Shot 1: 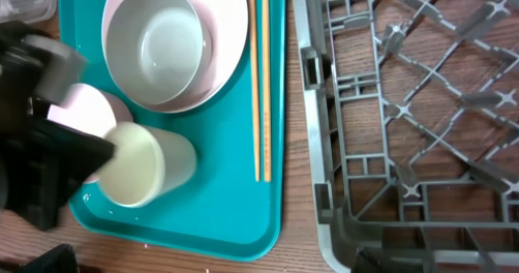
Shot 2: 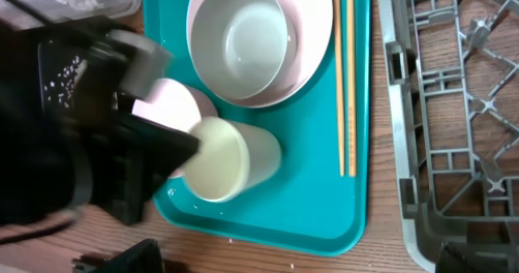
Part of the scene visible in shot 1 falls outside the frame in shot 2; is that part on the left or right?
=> Right
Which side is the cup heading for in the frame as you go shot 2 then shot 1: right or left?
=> Left
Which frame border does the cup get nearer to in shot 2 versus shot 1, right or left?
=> Right
